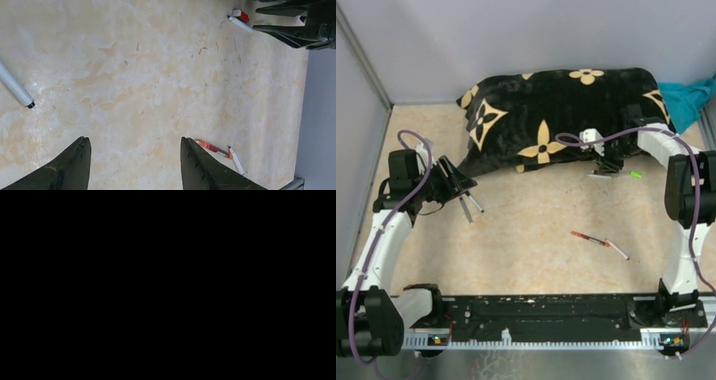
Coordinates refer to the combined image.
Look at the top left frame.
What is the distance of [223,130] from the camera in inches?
20.49

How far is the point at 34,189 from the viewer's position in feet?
0.254

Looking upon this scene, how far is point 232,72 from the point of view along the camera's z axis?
20.56 inches

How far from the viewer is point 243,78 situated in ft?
1.821

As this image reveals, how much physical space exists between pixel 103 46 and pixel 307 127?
746 mm

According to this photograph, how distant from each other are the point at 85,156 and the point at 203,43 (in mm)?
353

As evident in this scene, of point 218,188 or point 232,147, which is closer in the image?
point 218,188

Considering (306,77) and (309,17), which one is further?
(306,77)

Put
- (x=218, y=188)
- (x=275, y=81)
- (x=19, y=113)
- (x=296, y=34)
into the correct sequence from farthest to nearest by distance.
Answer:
(x=275, y=81) → (x=296, y=34) → (x=19, y=113) → (x=218, y=188)

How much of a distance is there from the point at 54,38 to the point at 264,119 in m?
0.491

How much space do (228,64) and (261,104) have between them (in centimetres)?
15.9

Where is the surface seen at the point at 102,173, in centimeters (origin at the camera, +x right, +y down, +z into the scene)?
(-7.7, 9.2, 33.0)

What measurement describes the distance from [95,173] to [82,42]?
14.6cm

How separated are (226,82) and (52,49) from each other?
1.055 ft

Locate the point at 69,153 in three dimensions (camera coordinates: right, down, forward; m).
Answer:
(-0.040, 0.024, 0.114)

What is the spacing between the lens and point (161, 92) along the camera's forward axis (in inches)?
15.39

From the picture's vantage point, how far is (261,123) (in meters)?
0.633

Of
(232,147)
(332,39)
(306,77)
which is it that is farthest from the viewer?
(306,77)

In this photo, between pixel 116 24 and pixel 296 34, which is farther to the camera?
pixel 296 34

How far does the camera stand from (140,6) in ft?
1.145

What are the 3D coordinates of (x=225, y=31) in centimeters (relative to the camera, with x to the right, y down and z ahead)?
(9.2, -10.2, 49.3)

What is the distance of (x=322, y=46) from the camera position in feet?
1.456

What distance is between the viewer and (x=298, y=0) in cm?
43.2
